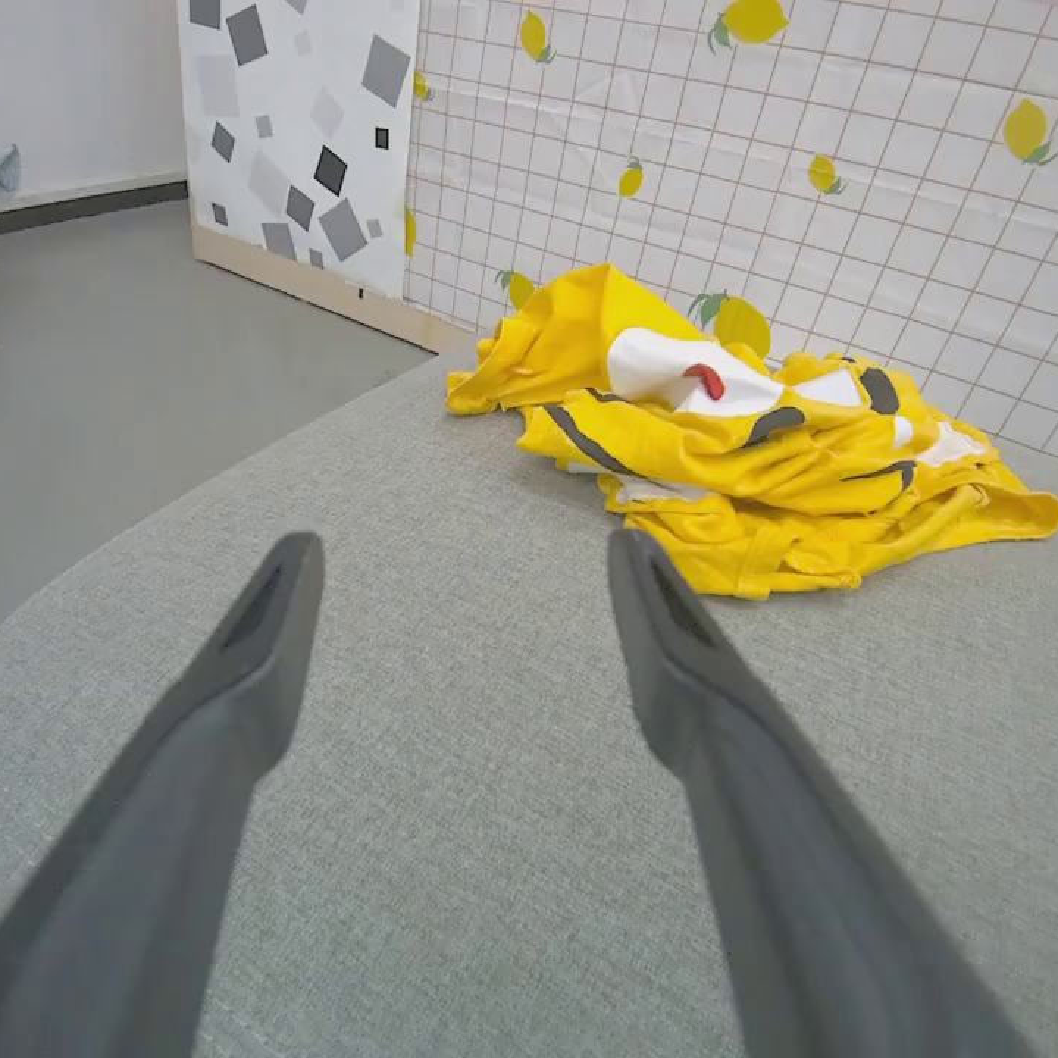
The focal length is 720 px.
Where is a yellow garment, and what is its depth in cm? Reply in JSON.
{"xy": [795, 475], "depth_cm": 30.2}
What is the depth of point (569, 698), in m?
0.250
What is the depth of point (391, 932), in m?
0.194
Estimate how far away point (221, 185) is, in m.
1.386
